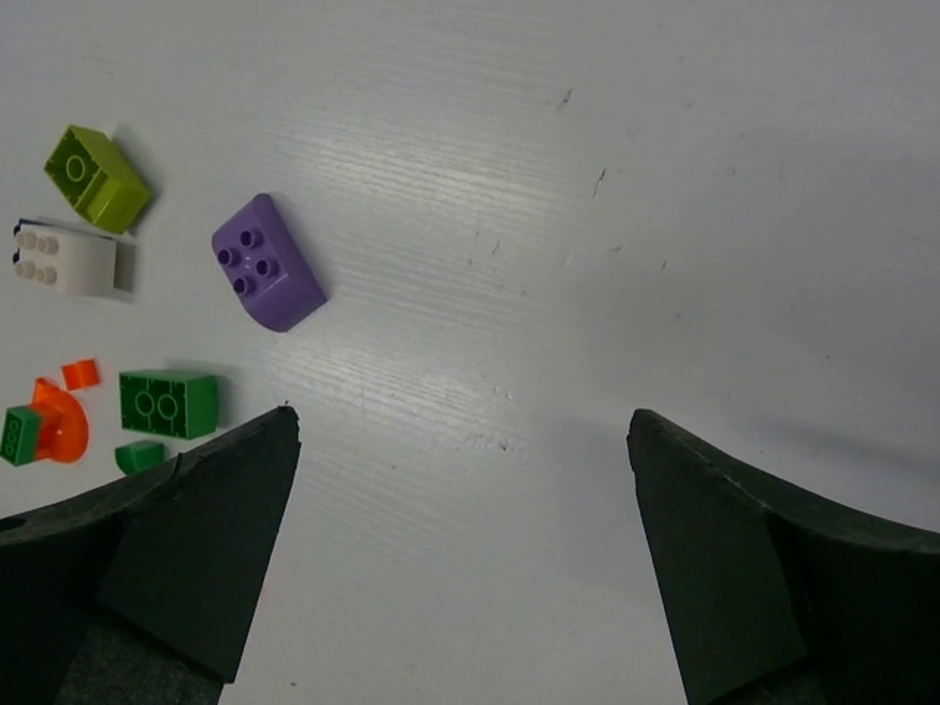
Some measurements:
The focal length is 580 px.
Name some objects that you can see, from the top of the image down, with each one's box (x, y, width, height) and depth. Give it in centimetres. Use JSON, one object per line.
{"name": "green toy block", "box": [44, 125, 107, 109], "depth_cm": 29.9}
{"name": "purple toy block", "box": [212, 194, 114, 138], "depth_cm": 27.3}
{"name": "white toy block", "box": [15, 223, 101, 74], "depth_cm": 30.5}
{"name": "orange toy piece", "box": [62, 358, 38, 33], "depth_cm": 33.8}
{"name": "green toy block", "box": [119, 370, 100, 69], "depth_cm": 30.3}
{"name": "orange toy piece", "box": [29, 377, 59, 86], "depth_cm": 35.2}

